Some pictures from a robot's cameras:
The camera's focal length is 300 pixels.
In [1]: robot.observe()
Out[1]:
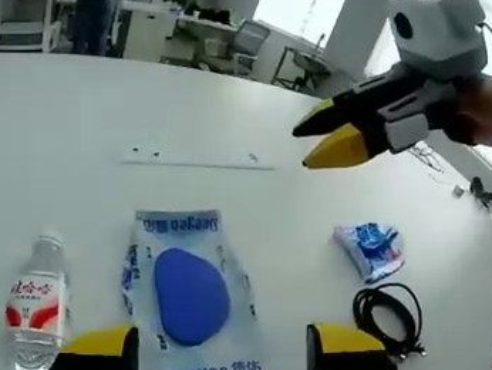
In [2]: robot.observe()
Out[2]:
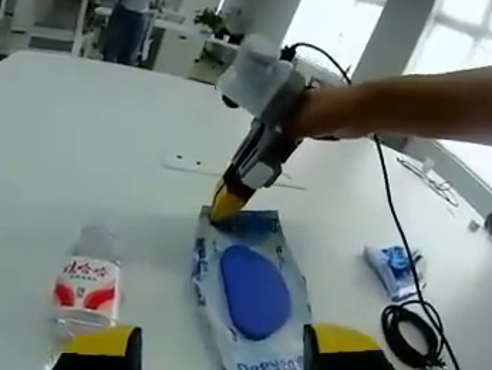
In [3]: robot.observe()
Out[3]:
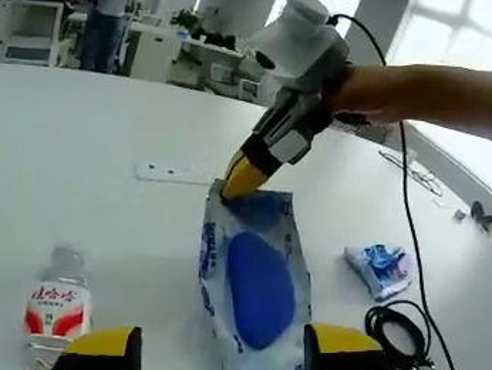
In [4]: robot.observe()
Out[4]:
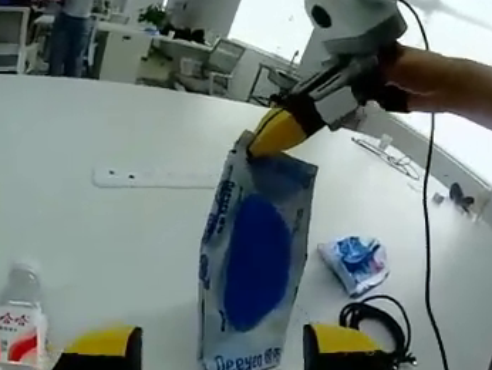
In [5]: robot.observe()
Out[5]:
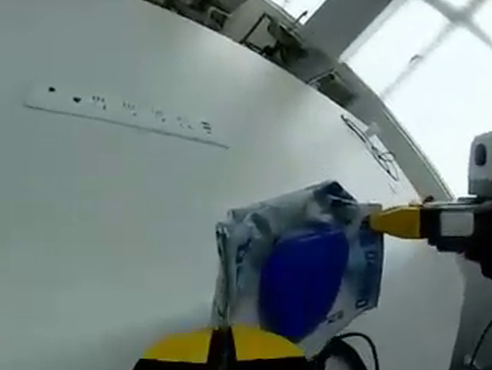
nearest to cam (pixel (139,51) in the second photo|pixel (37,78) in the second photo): pixel (37,78) in the second photo
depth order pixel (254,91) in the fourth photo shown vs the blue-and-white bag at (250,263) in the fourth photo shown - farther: pixel (254,91) in the fourth photo shown
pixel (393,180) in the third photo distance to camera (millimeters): 1063
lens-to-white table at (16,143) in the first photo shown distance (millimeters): 366
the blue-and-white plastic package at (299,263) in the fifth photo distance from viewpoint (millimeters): 168
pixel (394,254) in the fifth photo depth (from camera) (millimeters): 649
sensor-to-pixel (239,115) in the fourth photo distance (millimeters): 1007
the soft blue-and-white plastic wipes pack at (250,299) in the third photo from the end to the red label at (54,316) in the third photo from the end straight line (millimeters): 164
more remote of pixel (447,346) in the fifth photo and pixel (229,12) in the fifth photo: pixel (229,12) in the fifth photo
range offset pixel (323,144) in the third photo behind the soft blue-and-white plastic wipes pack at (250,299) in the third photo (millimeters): 805
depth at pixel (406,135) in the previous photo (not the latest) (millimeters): 2276
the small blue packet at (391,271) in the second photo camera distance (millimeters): 423
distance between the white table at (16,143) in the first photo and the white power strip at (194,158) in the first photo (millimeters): 305
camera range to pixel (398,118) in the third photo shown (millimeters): 259
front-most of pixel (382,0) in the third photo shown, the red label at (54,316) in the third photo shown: red label at (54,316) in the third photo shown
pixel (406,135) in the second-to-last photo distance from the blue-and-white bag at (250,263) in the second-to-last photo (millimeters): 2495
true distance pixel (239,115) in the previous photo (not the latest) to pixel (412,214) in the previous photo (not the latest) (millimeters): 663
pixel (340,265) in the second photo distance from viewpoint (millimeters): 422
